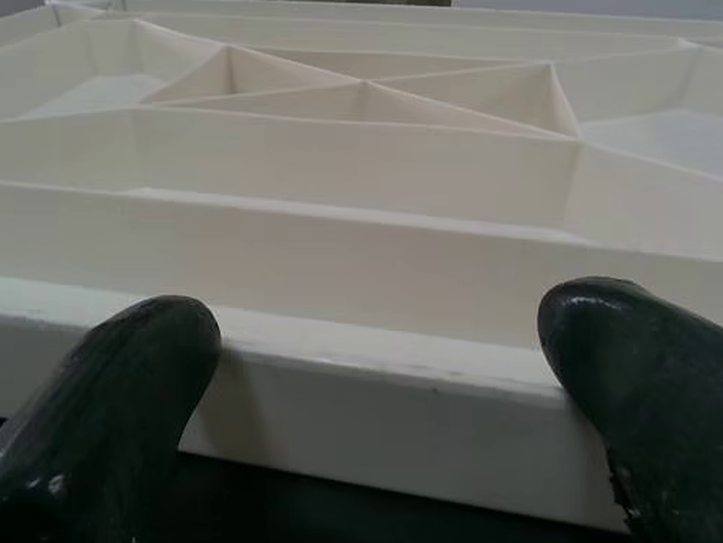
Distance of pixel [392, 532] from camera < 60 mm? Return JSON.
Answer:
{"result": false}
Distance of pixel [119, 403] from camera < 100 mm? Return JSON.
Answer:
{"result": true}
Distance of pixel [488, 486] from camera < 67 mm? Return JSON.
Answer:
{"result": false}
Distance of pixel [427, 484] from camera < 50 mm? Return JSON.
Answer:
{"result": false}
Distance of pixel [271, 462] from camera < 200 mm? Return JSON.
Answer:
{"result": true}
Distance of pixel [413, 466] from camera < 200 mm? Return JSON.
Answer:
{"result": true}
